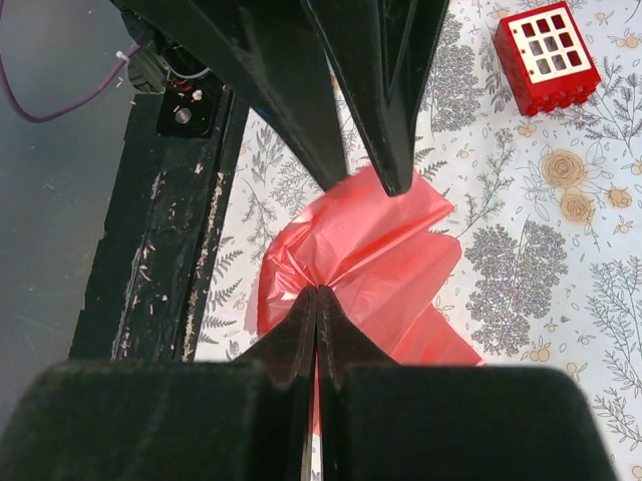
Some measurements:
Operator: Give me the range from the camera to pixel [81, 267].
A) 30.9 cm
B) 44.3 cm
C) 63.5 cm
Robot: B
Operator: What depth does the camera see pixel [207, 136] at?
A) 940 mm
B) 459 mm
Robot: B
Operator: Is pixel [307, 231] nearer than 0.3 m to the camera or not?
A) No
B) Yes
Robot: B
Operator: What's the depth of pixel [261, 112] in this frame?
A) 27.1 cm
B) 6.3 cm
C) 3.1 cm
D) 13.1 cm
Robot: D
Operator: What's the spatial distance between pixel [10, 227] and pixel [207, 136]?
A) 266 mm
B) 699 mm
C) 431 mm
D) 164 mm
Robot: A
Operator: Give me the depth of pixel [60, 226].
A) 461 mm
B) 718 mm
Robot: A
